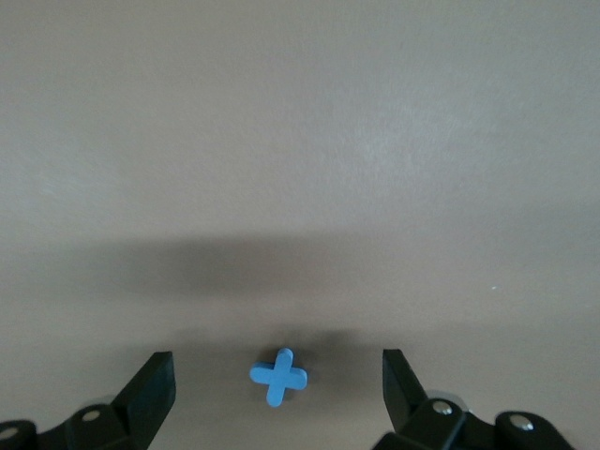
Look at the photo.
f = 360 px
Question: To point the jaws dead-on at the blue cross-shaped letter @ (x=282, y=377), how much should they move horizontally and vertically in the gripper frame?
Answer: It's 0.1 cm right and 2.1 cm down.

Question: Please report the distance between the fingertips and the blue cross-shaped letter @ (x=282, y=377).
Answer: Looks like 3.0 cm.

